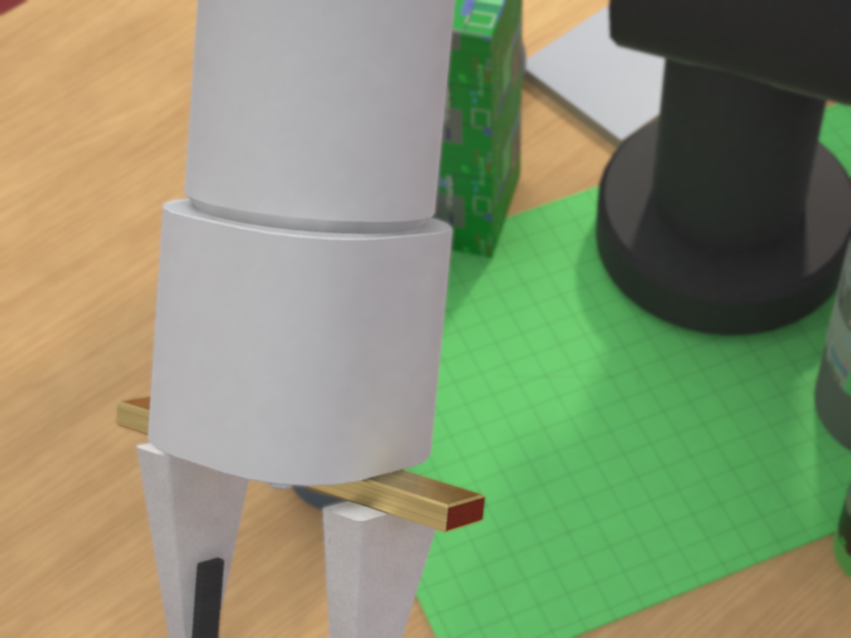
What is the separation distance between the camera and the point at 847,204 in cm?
91.8

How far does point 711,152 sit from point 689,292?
3.13 inches

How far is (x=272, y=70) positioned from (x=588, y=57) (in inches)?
27.55

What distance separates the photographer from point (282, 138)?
1.153ft

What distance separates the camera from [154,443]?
378 mm

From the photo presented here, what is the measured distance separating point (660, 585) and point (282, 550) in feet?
0.594

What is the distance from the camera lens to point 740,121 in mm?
824

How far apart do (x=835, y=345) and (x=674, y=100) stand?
0.140 meters

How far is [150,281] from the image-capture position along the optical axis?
950mm

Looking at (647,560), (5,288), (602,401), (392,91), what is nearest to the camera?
(392,91)

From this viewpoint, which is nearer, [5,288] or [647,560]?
[647,560]

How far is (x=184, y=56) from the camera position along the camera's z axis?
41.58 inches

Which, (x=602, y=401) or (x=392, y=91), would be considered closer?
(x=392, y=91)

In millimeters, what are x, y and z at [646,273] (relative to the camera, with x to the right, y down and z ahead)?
(113, -23, 898)

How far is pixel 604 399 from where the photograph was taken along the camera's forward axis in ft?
2.920

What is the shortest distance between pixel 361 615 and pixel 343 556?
15 millimetres

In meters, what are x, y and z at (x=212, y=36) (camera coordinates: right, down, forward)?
(-0.043, -0.058, 0.358)

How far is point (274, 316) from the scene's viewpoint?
1.161 ft

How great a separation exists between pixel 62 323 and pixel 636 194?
31.2 cm

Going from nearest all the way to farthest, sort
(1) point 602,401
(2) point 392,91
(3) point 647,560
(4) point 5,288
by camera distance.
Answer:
(2) point 392,91, (3) point 647,560, (1) point 602,401, (4) point 5,288

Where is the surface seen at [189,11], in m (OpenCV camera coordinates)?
(-0.145, -0.190, 1.080)

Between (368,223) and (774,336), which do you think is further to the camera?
(774,336)

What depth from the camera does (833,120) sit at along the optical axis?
39.47 inches
